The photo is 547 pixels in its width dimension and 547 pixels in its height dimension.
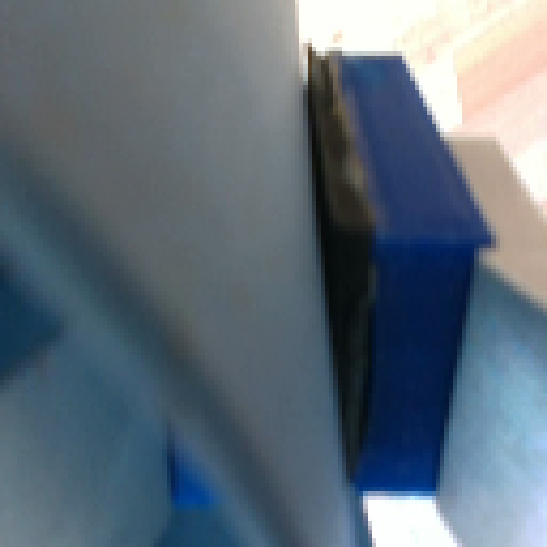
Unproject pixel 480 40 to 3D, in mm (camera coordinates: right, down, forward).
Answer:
(108, -91, 280)

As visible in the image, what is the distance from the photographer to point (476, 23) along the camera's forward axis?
0.275m

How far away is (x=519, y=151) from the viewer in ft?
1.039

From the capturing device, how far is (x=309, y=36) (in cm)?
26.7

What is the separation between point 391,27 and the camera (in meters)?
0.271

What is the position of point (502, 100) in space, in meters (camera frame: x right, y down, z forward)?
(0.128, -0.072, 0.298)

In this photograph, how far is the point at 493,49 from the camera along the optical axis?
283mm

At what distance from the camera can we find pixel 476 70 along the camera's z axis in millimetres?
288

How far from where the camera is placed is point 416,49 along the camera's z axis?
0.911 feet

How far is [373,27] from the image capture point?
0.884 feet

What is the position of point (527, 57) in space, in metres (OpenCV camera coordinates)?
(0.137, -0.087, 0.288)

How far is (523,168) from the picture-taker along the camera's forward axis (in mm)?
323
